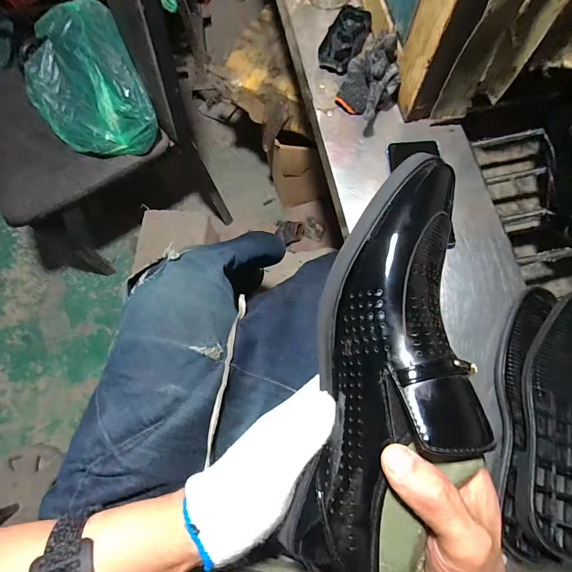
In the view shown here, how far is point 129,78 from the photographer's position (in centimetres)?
76.1

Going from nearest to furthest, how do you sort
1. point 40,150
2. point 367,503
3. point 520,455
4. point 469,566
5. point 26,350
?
point 469,566
point 367,503
point 520,455
point 40,150
point 26,350

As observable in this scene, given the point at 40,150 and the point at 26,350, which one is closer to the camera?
the point at 40,150

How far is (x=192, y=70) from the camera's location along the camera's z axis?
4.208 ft

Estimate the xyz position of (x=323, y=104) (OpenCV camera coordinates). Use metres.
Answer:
(0.057, -0.278, 0.556)

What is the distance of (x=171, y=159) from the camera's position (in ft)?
3.974

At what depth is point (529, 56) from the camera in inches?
17.14

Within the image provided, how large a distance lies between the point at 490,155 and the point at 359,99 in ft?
0.943

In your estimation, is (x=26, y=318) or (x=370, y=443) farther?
(x=26, y=318)

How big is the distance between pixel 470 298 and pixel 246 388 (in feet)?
1.009

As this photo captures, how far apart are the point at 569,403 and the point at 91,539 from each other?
47.6 cm

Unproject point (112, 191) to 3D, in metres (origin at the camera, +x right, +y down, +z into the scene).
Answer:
(-0.556, -0.305, 1.163)

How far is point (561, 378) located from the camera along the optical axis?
41.5 centimetres

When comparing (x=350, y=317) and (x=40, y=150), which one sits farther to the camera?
(x=40, y=150)

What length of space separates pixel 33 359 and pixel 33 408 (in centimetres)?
14.4

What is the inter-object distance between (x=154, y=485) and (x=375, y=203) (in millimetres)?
311

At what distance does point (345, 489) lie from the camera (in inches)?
8.71

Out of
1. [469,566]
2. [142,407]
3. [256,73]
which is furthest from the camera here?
[256,73]

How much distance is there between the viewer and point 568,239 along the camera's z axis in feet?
1.679

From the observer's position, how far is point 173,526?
23.7 centimetres

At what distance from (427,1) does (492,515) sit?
499 mm

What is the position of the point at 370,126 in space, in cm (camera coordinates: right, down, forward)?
(12.7, -24.0, 54.5)

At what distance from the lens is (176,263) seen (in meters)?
0.412
